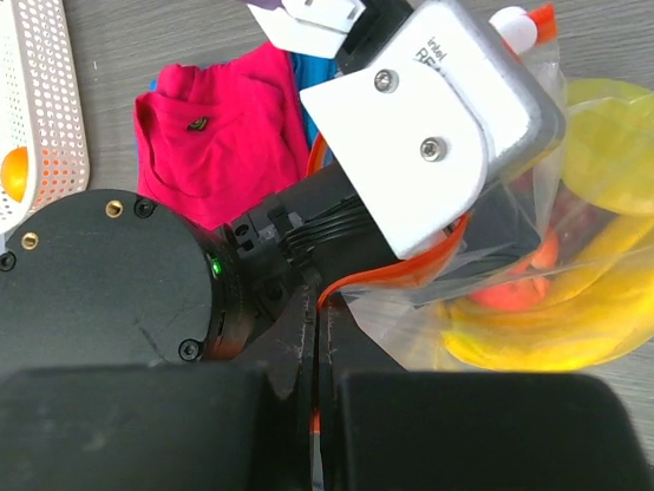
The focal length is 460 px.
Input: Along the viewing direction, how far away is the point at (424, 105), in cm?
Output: Roughly 10.3 centimetres from the viewpoint.
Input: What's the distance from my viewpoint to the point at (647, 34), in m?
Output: Its depth is about 0.288 metres.
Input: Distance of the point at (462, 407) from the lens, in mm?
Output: Somewhere near 33 millimetres.
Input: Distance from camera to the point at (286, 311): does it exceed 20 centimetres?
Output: Nope.
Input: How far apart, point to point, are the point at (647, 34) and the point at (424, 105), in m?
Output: Looks like 0.278 metres.
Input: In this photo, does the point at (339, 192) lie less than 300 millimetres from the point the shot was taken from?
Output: Yep.
